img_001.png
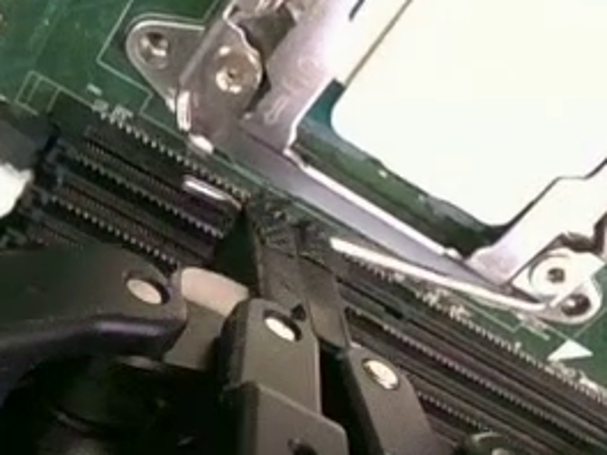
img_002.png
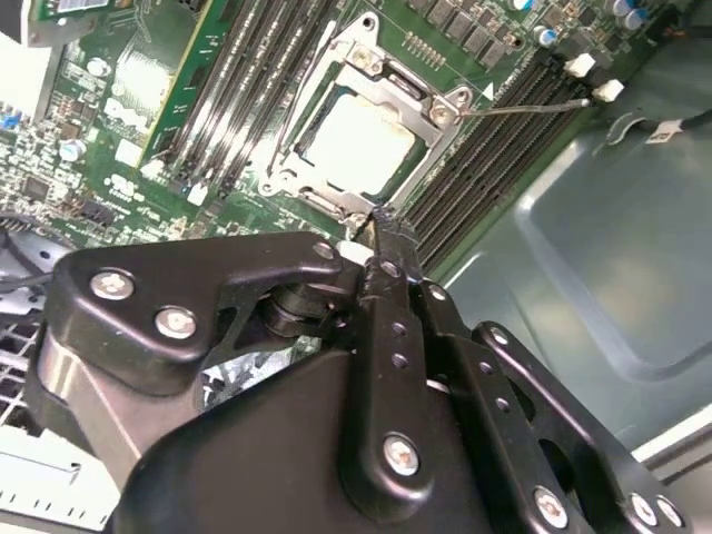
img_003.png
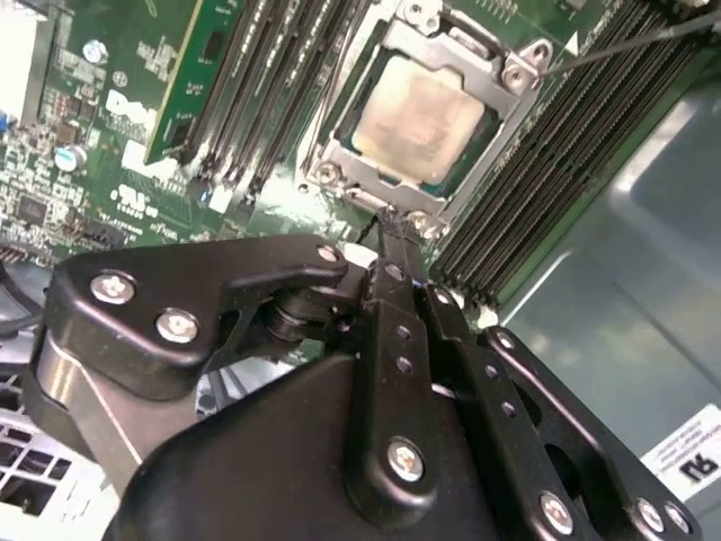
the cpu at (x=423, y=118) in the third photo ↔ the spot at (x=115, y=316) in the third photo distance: 5.6 inches
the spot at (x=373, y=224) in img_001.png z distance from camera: 6.7 inches
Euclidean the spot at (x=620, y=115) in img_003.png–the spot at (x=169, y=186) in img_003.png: 7.6 inches
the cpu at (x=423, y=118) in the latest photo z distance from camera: 6.9 inches
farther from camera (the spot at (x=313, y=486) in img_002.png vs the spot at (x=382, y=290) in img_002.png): the spot at (x=382, y=290) in img_002.png
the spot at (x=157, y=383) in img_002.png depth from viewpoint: 2.6 inches
